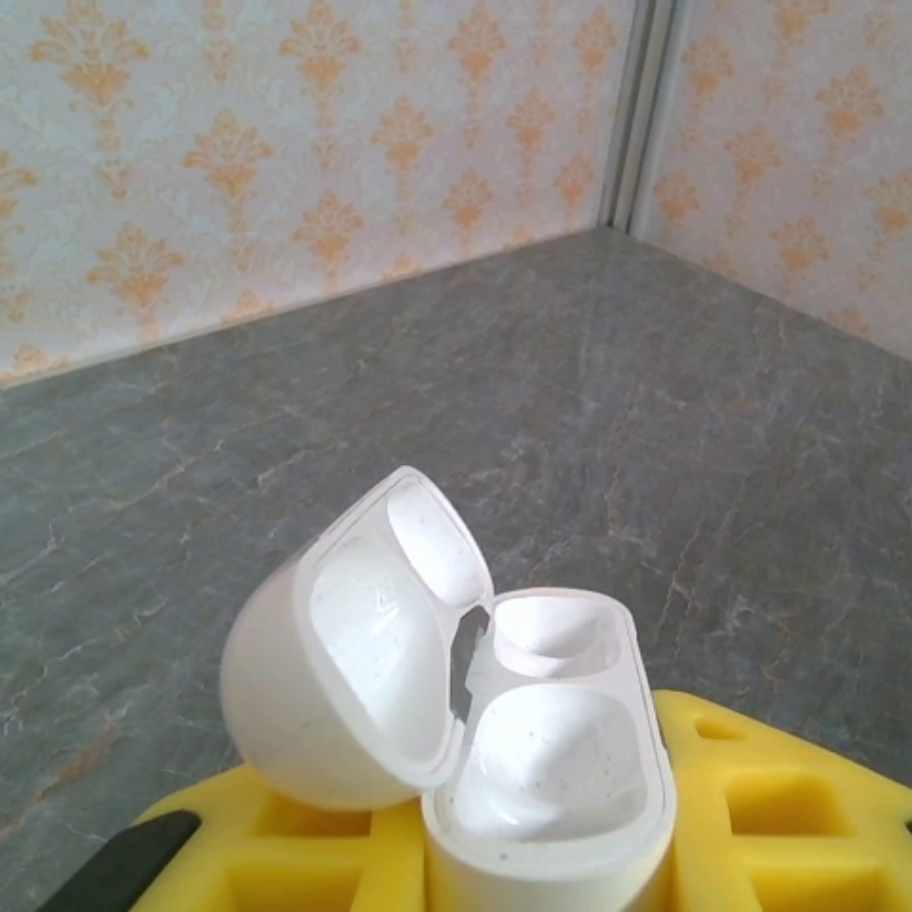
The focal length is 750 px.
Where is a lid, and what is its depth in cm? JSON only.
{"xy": [348, 654], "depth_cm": 6.1}
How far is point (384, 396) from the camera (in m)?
0.459
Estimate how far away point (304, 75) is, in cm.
49.5
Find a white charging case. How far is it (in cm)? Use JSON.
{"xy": [382, 683], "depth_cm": 6.2}
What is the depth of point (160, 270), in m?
0.488
